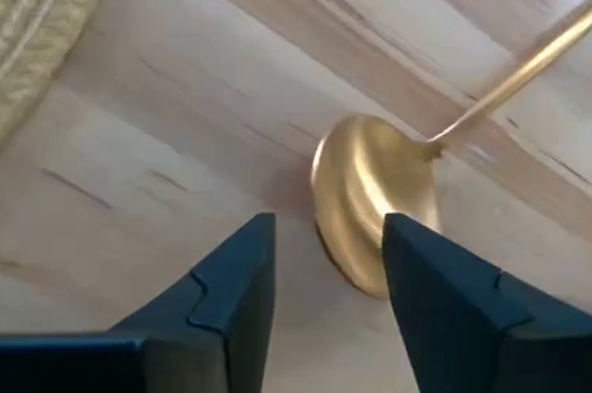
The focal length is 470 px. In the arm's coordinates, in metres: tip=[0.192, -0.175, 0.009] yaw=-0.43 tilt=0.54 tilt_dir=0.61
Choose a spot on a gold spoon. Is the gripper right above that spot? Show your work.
Gold spoon: pixel (371, 165)
Spot straight below the gripper: (294, 224)
Error right in the picture ≈ 0.022 m
Error up in the picture ≈ 0.018 m
Picture right, in the arm's axes = (cos(yaw), sin(yaw)) = (cos(-0.43), sin(-0.43)) = (0.909, -0.417)
Picture up, in the arm's axes = (-sin(yaw), cos(yaw)) = (0.417, 0.909)
Move = error right · picture right + error up · picture up = 0.022 · (0.909, -0.417) + 0.018 · (0.417, 0.909) = (0.028, 0.007) m
Goal = tip + move = (0.192, -0.175) + (0.028, 0.007) = (0.220, -0.168) m
Distance to move = √(0.028² + 0.007²) = 0.029 m
Lined up (within 0.02 m)? 0.029 ≥ 0.02, so no
